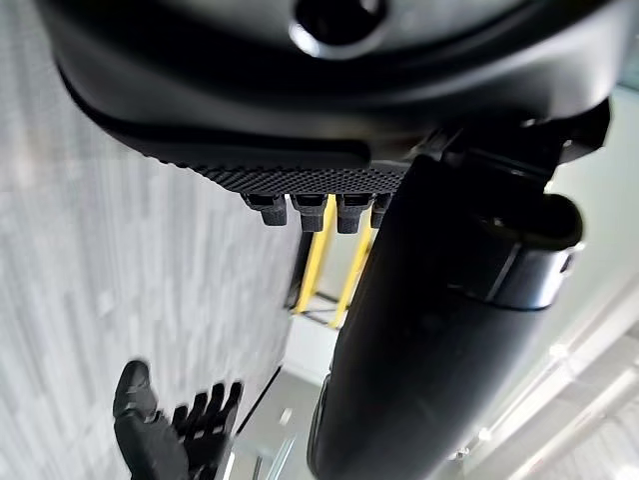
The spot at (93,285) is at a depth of 0.870 m.
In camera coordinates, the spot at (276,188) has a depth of 0.097 m.
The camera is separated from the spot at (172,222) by 1.094 m.
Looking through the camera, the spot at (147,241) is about 1.013 m away.
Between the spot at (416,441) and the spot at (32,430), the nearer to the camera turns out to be the spot at (416,441).
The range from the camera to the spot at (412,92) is 0.048 m.
